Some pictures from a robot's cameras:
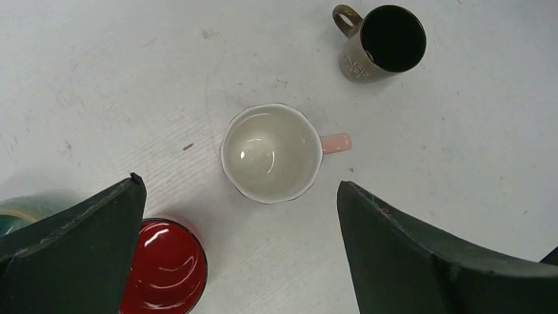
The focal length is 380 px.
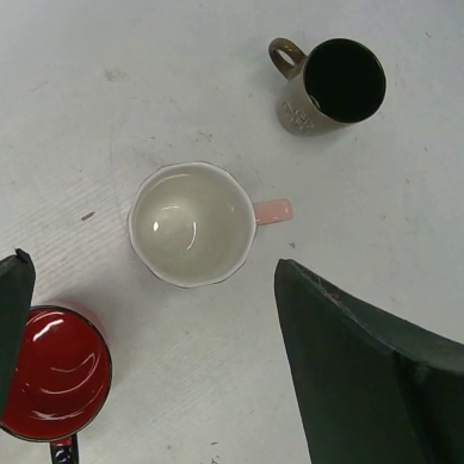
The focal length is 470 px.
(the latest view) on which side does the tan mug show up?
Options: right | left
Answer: right
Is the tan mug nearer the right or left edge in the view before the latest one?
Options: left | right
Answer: right
